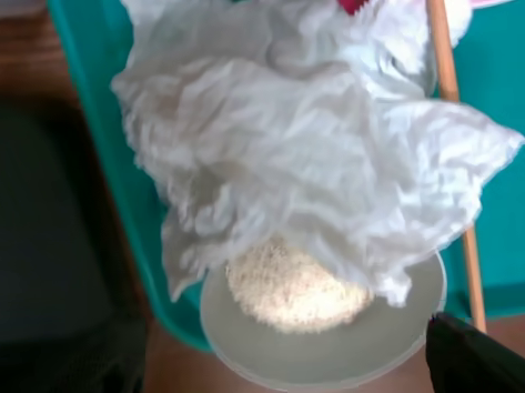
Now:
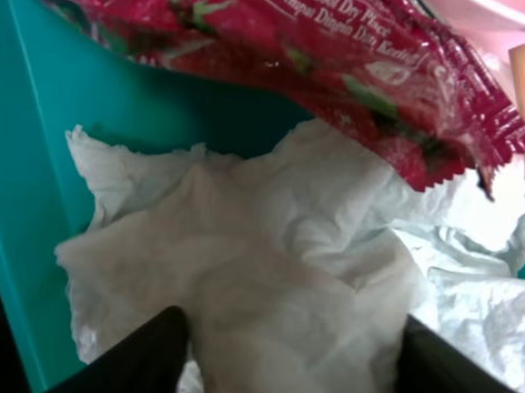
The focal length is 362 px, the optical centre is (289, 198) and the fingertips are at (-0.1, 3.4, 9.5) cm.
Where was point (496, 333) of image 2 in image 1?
[415, 139]
